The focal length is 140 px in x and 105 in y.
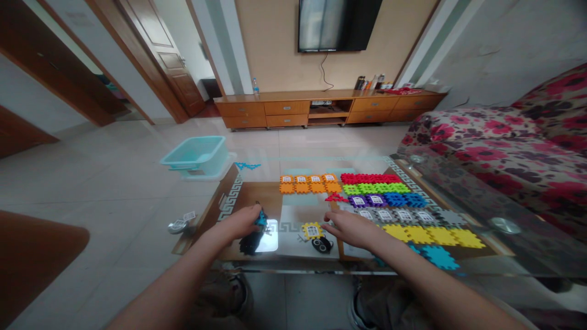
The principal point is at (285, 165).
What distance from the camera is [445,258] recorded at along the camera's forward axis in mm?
324

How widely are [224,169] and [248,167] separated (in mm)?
107

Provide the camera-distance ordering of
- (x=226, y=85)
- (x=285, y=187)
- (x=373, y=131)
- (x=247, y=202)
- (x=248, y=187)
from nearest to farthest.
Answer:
(x=285, y=187) → (x=247, y=202) → (x=248, y=187) → (x=226, y=85) → (x=373, y=131)

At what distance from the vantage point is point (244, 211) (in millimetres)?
365

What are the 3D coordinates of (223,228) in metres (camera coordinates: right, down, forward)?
(-0.128, 0.172, 0.291)

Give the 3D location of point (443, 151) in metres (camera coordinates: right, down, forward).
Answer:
(0.954, -0.099, 0.854)

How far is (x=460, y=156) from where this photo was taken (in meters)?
0.776

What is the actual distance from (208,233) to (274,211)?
0.560m

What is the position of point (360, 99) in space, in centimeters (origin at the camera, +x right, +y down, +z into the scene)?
(82.2, -94.2, 156.6)

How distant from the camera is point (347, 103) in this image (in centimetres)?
168.9

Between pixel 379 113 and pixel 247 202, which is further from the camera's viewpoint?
pixel 379 113

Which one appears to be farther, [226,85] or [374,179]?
[226,85]

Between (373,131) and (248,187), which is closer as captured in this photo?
(248,187)

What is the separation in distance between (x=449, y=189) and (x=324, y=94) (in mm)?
1844

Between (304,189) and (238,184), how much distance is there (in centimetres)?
26.6

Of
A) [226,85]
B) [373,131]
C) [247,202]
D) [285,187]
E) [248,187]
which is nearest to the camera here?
[285,187]

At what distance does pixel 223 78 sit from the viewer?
1.616 m

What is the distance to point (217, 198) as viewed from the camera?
24.98 inches

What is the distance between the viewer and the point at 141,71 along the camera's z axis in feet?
4.973

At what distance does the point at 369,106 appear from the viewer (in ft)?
5.199

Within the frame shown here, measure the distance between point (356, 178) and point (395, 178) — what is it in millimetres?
148

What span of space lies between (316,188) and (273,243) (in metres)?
0.275

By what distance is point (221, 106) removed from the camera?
5.135 ft
